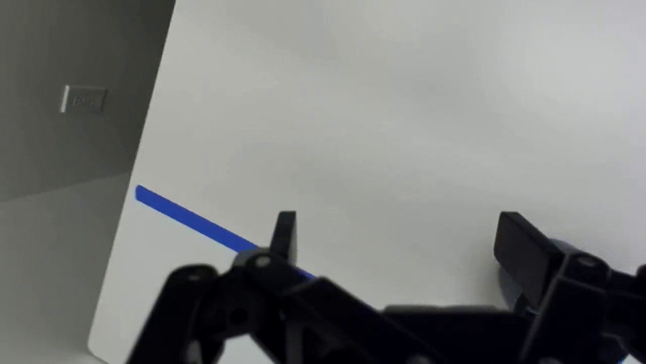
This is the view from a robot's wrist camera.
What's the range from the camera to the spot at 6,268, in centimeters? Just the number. 70.8
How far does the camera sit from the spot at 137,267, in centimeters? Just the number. 56.3
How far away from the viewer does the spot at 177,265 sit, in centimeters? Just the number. 54.3
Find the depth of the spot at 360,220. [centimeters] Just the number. 45.8
